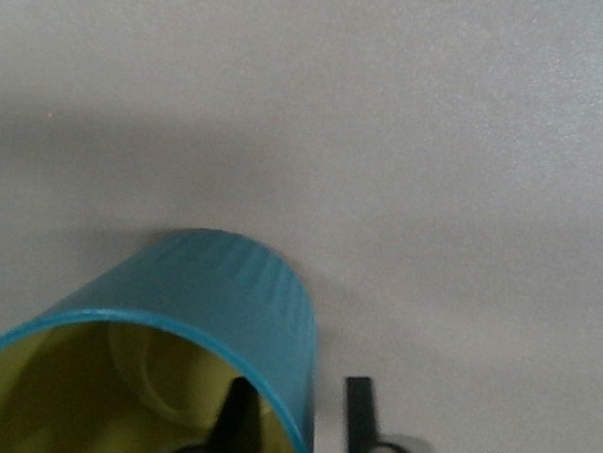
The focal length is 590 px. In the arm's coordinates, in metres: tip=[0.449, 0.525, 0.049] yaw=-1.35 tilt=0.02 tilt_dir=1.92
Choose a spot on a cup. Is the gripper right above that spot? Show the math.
Cup: at (213, 285)
Where the gripper would land: (301, 409)
Error right in the image: about -0.021 m
Error up in the image: about 0.039 m
Image right, in the arm's axes = (cos(yaw), sin(yaw)) = (cos(-1.35), sin(-1.35)) = (0.219, -0.976)
Image up, in the arm's axes = (-sin(yaw), cos(yaw)) = (0.976, 0.219)
Move = error right * image right + error up * image up = -0.021 * (0.219, -0.976) + 0.039 * (0.976, 0.219) = (0.033, 0.029) m
Goal = tip + move = (0.449, 0.525) + (0.033, 0.029) = (0.482, 0.554) m
Length of the move = sqrt(0.033^2 + 0.029^2) = 0.044 m
Lined up (within 0.02 m)? 0.044 >= 0.02, so no
